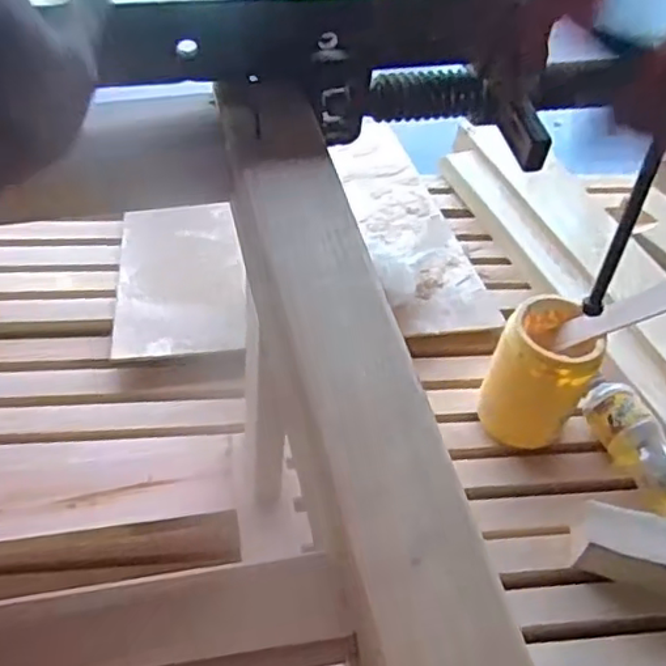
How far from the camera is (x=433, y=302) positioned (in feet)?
2.874

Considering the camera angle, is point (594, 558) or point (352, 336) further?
point (594, 558)

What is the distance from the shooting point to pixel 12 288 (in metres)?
0.838

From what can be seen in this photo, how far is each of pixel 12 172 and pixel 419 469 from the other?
0.187m

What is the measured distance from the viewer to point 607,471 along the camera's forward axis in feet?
2.528

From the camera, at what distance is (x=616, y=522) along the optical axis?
674 millimetres

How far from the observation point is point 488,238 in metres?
0.960

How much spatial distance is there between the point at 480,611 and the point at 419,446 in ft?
0.196

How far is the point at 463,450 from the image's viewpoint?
0.779 m

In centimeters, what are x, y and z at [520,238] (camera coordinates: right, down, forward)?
(23.7, -11.9, 93.5)

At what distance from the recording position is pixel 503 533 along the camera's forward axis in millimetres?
687

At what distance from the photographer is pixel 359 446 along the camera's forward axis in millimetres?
258

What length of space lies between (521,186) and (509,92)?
1.816ft

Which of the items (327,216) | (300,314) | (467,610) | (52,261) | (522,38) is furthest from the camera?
(52,261)

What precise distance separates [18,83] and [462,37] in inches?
10.07

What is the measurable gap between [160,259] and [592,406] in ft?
1.697

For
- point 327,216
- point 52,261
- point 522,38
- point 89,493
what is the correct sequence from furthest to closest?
point 52,261 > point 89,493 > point 522,38 > point 327,216

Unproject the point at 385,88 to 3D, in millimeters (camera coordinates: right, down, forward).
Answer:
(31, -144, 435)

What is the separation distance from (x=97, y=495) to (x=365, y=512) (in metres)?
0.455

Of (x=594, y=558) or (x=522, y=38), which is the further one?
(x=594, y=558)

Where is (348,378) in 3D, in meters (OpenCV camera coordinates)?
(0.006, 0.017, 0.277)

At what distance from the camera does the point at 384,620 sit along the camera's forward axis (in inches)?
8.67

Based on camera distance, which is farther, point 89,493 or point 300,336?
point 89,493
